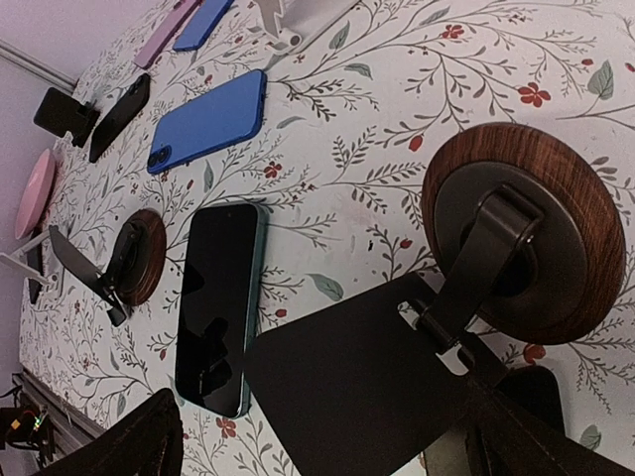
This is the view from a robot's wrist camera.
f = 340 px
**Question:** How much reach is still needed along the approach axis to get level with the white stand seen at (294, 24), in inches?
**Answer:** 10.0 in along the approach axis.

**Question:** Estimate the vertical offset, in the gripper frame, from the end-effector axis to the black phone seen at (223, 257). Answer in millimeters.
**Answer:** It's 22 mm down in the gripper's frame.

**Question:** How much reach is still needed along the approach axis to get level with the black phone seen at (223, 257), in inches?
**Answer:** 5.3 in along the approach axis.

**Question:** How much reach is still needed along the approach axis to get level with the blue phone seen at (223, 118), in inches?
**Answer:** 8.8 in along the approach axis.

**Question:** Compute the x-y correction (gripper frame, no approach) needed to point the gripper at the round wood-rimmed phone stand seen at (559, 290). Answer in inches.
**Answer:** Go 3.1 in right and 1.2 in up.

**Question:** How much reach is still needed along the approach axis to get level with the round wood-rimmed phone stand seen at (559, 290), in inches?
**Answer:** 0.5 in along the approach axis.

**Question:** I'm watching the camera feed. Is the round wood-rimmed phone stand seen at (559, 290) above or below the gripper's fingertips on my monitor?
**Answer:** The round wood-rimmed phone stand seen at (559, 290) appears above the gripper's fingertips in the 2D image.

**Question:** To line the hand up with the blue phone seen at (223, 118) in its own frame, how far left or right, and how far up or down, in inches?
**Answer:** You'd move 3.2 in left and 2.5 in up.

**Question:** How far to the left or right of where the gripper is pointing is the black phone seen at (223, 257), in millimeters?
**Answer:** Something like 66 mm left.

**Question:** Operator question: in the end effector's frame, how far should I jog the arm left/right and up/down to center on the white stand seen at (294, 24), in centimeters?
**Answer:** Go 2.2 cm left and 14.7 cm up.

